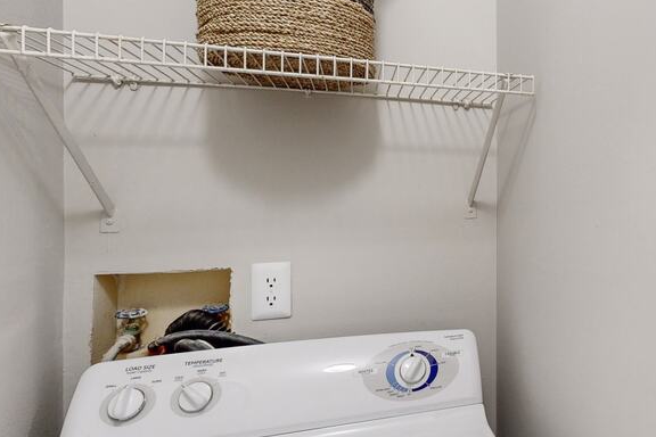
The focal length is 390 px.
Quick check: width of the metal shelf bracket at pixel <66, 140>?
22 millimetres
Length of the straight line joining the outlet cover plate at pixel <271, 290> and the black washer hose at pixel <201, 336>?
173 millimetres
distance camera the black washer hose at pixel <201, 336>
719 millimetres
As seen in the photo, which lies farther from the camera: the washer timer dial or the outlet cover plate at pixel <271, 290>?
the outlet cover plate
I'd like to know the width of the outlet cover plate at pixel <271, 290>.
83 millimetres
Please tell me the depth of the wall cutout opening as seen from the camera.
852 millimetres
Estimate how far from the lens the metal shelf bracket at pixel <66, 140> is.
657 millimetres
